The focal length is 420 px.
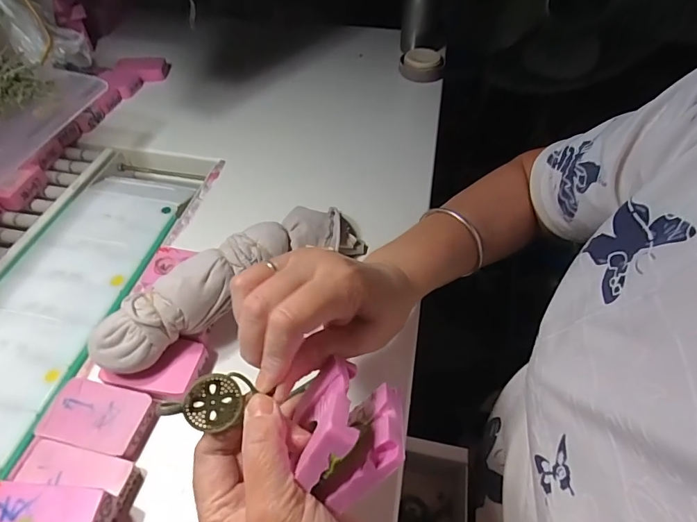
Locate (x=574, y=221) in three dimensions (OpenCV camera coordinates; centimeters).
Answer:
(17.9, -3.2, 33.2)

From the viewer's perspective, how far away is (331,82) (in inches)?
30.39

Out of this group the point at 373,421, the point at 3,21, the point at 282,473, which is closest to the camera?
the point at 282,473

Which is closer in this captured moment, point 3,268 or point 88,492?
point 88,492

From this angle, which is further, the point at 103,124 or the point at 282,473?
the point at 103,124

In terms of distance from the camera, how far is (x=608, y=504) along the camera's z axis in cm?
20.9

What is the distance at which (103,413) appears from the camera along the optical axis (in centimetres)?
30.3

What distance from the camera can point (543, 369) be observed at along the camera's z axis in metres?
0.274

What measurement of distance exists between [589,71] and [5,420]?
3.767 ft

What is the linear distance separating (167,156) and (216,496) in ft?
1.420

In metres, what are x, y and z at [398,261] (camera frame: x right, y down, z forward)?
(0.036, 0.000, 0.302)

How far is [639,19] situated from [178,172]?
91.3 centimetres

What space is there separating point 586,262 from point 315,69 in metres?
0.631

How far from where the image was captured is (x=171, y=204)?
45.3cm

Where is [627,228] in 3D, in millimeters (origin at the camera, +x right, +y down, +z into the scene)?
(170, -20, 256)

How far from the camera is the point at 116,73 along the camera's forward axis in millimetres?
637

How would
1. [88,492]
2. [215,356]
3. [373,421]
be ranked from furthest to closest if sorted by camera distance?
[215,356] > [88,492] > [373,421]

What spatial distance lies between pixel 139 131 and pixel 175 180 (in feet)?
0.335

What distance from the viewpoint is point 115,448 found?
0.947 ft

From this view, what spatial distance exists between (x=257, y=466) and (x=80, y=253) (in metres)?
0.321

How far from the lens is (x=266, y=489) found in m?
0.190

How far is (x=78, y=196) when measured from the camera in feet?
1.524

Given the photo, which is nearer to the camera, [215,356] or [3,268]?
[215,356]
